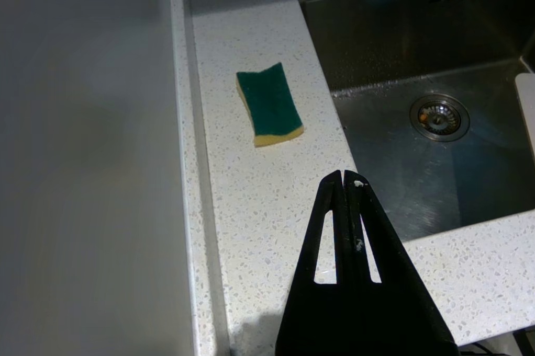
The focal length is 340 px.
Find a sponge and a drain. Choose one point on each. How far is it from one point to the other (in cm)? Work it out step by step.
Sponge: pixel (260, 85), depth ≈ 39.1 cm
Drain: pixel (439, 116), depth ≈ 68.2 cm
Offset across the image ≈ 31.5 cm
Depth offset = 68.2 - 39.1 = 29.1 cm
Total distance = √(offset across the image² + depth offset²) = √(31.5² + 29.1²) = 42.9 cm
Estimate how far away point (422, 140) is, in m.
0.657
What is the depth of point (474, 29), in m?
0.652
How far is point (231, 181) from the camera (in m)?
0.363
